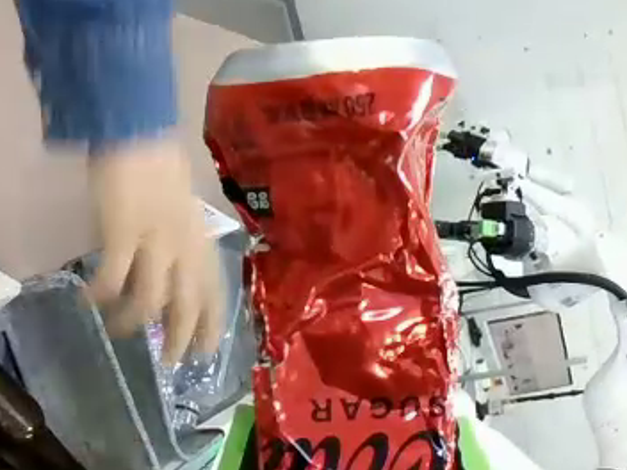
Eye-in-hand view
In camera coordinates, the spot at pixel (x=293, y=360) has a depth of 12.4 centimetres.
In camera coordinates, the spot at pixel (x=77, y=335) has a depth of 54.6 centimetres.
In camera coordinates, the spot at pixel (x=561, y=388) has a depth of 274.5 centimetres.
In camera coordinates, the spot at pixel (x=615, y=34) has a depth of 315.5 centimetres.
